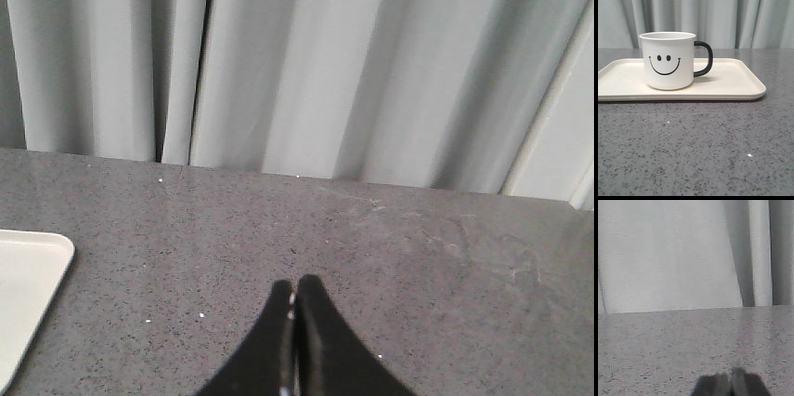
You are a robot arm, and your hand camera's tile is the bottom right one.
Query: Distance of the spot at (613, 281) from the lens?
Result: Roughly 638 mm from the viewpoint.
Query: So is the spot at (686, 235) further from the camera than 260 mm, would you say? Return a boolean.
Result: true
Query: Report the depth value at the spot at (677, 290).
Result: Depth: 641 mm.
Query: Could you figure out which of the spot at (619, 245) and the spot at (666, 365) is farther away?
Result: The spot at (619, 245) sits farther back.
